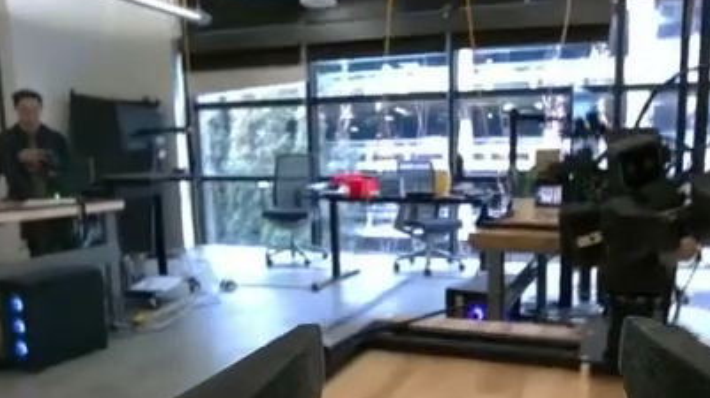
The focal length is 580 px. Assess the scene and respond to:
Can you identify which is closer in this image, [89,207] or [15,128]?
[89,207]

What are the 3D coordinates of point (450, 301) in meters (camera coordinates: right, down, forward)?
(0.475, 0.509, 2.780)

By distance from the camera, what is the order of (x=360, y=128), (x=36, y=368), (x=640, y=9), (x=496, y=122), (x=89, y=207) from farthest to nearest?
(x=360, y=128)
(x=496, y=122)
(x=640, y=9)
(x=89, y=207)
(x=36, y=368)

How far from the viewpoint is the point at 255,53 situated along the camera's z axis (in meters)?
5.770

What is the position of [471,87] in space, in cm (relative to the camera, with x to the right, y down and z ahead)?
(100.7, -94.7, 491.4)

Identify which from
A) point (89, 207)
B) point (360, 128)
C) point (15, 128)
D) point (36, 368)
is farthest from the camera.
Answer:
point (360, 128)

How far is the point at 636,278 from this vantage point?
0.656 m

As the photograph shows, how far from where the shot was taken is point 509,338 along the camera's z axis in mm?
811

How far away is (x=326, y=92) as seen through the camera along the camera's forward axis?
18.099 feet

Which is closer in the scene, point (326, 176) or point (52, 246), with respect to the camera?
point (52, 246)

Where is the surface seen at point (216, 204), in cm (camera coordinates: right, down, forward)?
(-138.6, 6.7, 604.3)

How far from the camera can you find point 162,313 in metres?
4.164

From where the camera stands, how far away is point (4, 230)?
11.430ft

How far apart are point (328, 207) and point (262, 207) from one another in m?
0.840

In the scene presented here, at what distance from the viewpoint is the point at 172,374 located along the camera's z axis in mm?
3106

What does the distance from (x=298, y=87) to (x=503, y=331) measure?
4.977 meters

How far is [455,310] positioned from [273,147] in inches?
134.41

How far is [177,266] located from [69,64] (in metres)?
1.867

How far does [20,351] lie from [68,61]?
8.222 ft

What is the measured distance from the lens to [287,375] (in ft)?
0.279

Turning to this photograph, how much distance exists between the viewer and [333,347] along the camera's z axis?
2.523ft

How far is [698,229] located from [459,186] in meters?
4.367

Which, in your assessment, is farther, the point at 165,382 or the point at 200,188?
the point at 200,188
